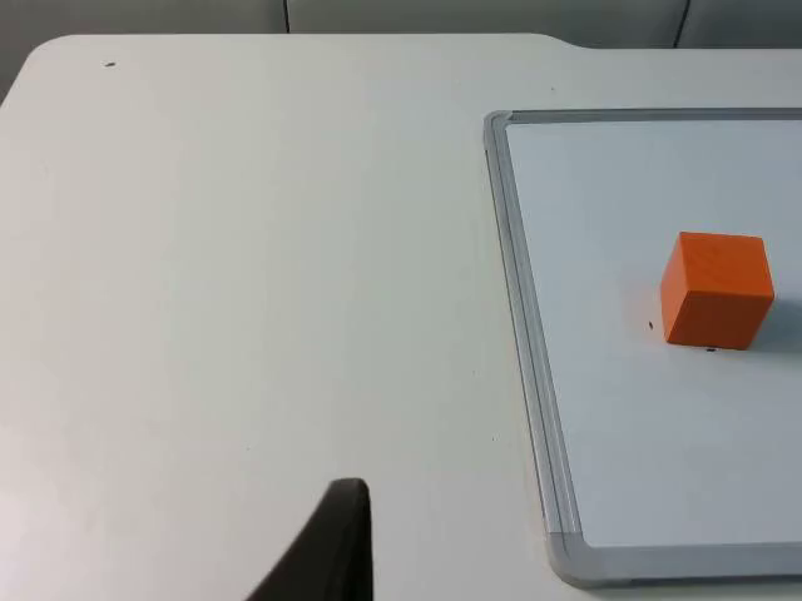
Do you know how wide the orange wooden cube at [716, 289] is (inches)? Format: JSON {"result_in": 2.6}
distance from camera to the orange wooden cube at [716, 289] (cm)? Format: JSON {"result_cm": 43.5}
